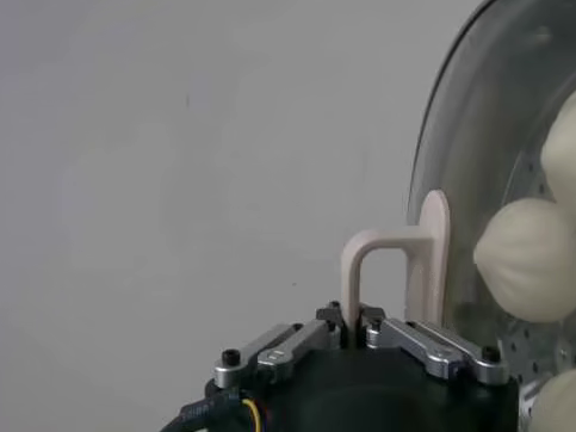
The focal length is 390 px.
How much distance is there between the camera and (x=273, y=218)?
505 mm

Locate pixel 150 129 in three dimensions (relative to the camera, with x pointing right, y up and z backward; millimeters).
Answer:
(-167, 106, -501)

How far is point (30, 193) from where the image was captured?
523 millimetres

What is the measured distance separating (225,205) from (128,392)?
0.932 feet

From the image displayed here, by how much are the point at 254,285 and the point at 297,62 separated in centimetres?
28.5

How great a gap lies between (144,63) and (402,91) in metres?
0.316

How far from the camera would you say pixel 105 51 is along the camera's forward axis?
0.493 metres

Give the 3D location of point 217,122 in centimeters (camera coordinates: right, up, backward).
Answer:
(-8.5, 11.5, -49.4)

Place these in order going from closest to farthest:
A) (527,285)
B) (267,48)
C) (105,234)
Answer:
(527,285)
(267,48)
(105,234)

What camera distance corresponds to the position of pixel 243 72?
19.09 inches

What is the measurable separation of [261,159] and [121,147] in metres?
0.174

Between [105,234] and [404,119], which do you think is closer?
[404,119]

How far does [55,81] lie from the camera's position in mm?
502

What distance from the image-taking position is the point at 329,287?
1.681 ft

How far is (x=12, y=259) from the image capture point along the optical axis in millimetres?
535

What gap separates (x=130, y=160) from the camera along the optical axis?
0.507 meters

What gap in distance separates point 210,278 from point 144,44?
296mm

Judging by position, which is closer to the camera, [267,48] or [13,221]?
[267,48]

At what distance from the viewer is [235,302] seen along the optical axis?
1.705ft

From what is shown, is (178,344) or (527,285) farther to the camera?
(178,344)

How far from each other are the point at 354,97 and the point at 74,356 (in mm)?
496

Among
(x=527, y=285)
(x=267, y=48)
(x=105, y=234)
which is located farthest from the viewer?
(x=105, y=234)

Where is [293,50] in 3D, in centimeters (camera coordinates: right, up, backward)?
(0.8, 20.0, -47.8)
